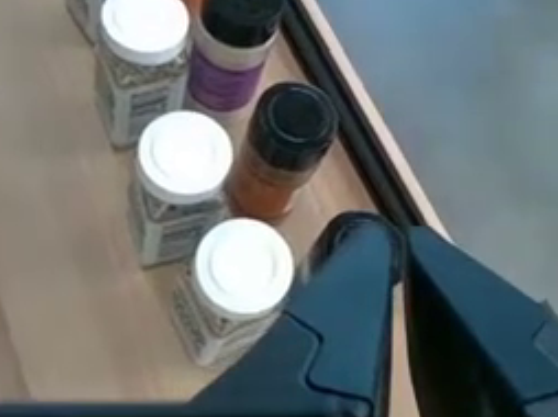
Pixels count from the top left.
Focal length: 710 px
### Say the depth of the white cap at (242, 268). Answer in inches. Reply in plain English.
Its depth is about 12.5 inches.

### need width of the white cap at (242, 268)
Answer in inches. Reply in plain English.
I'd put it at 1.7 inches.

